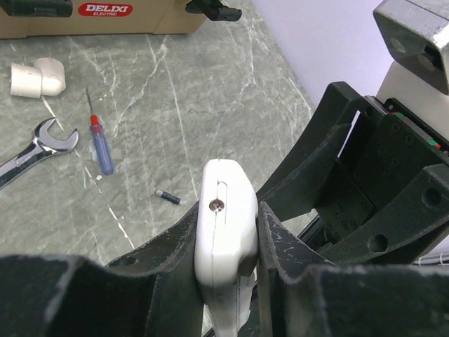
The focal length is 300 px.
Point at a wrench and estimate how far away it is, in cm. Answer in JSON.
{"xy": [44, 147], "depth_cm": 36.2}
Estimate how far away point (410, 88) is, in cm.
15.6
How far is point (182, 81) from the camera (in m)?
0.552
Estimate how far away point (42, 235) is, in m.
0.336
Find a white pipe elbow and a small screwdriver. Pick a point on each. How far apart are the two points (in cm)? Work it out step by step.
White pipe elbow: at (38, 81), depth ≈ 36.2 cm
Small screwdriver: at (100, 143), depth ≈ 40.3 cm
Difference in the image plane ≈ 9.1 cm
Depth difference = 40.3 - 36.2 = 4.1 cm
Total distance = sqrt(difference in the image plane^2 + depth difference^2) = sqrt(9.1^2 + 4.1^2) = 10.0 cm
